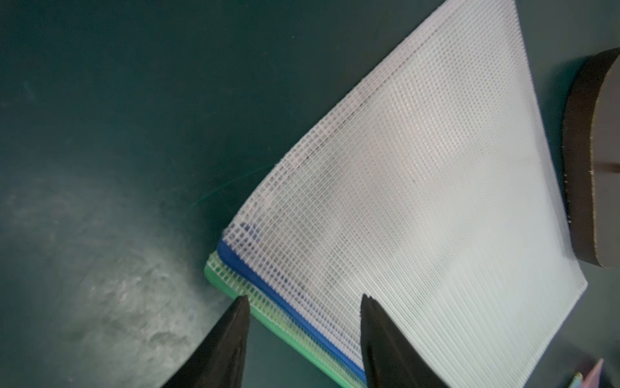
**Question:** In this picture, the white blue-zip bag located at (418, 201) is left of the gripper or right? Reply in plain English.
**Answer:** Right, judging by the image.

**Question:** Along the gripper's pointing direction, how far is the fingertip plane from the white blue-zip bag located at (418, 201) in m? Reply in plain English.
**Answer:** The white blue-zip bag located at (418, 201): 0.060 meters.

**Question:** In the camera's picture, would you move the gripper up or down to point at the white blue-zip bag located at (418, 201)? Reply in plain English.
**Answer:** Up in the wrist-cam view.

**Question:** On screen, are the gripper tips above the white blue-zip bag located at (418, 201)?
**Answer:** No.

